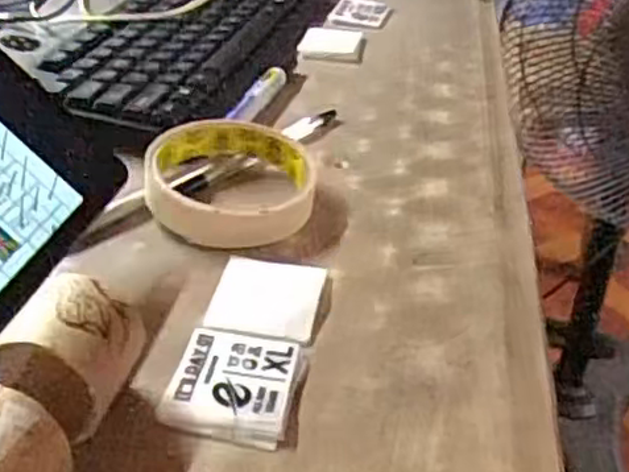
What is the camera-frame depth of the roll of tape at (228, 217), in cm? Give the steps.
Edges: (143, 184), (317, 184)
Physical span parallel to the image plane ≈ 8.8 cm
Span in the image = 317 − 143 = 174 px
Focal length ≈ 790 px
Depth = focal length × physical span / span in the image = 790 × 8.8 / 174 = 40.0 cm
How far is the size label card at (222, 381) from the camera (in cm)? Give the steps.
Edges: (172, 374), (293, 401)
Physical span parallel to the image plane ≈ 4.5 cm
Span in the image = √((293 − 172)² + (401 − 374)²) = 124 px
Depth = focal length × physical span / span in the image = 790 × 4.5 / 124 = 28.7 cm
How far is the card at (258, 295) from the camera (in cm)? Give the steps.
Edges: (213, 292), (323, 314)
Physical span parallel to the image plane ≈ 4.8 cm
Span in the image = √((323 − 213)² + (314 − 292)²) = 112 px
Depth = focal length × physical span / span in the image = 790 × 4.8 / 112 = 33.9 cm
